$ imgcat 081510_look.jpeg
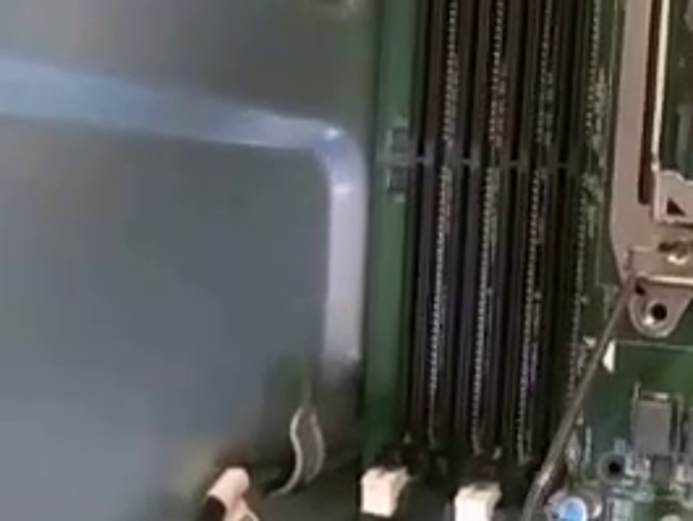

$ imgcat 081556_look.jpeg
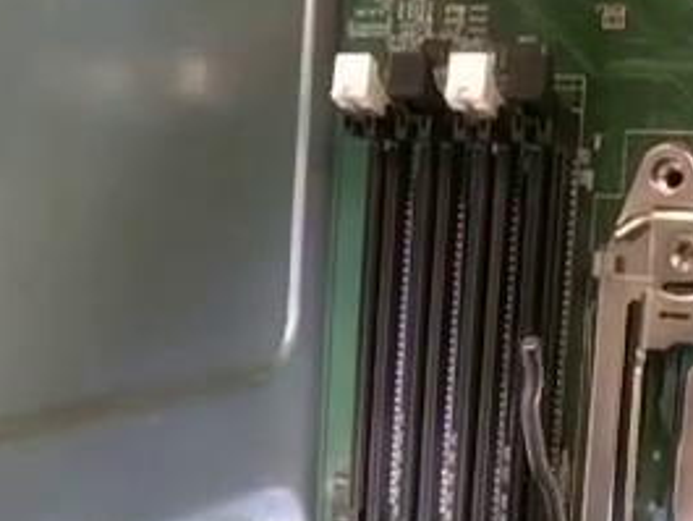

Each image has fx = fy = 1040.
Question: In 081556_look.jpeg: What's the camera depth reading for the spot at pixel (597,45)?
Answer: 6.6 in or so.

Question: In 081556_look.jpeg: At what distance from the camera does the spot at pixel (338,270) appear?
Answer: Approximately 7.4 in.

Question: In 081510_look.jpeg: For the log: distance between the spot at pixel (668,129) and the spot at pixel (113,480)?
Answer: 4.6 in or so.

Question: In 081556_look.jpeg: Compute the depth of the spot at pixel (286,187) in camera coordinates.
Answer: It's about 7.3 in away.

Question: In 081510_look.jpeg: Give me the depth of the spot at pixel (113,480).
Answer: Around 6.5 in.

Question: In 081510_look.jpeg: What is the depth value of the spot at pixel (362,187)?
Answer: About 8.7 in.

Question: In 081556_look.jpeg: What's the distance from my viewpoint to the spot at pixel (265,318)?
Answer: The camera is 7.1 in from the spot at pixel (265,318).

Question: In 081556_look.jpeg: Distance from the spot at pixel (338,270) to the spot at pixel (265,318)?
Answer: They're about 0.7 in apart.

